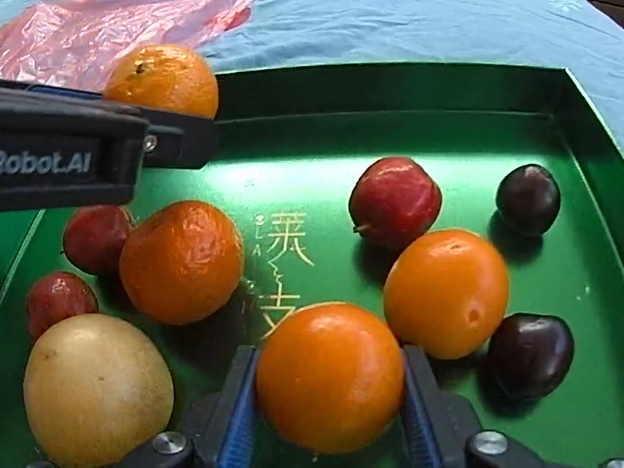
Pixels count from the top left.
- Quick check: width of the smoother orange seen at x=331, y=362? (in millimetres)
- Approximately 34 mm
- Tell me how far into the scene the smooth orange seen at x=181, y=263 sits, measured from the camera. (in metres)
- Approximately 0.137 m
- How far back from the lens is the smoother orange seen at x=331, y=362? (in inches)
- Approximately 3.7 in
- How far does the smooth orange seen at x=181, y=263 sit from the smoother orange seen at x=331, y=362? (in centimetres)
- Approximately 6.7 cm
